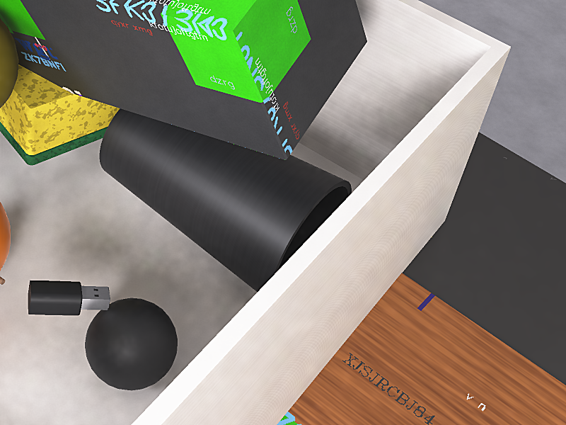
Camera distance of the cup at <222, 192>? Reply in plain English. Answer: The distance from the camera to the cup at <222, 192> is 43.2 cm.
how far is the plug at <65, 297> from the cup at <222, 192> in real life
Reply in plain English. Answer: The 3D distance between the cup at <222, 192> and the plug at <65, 297> comes to 8.5 cm.
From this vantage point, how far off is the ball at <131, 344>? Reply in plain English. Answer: The scene depth at the ball at <131, 344> is 39.6 cm.
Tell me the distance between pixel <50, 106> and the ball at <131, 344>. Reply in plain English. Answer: The estimated distance from the ball at <131, 344> to pixel <50, 106> is 12.3 cm.
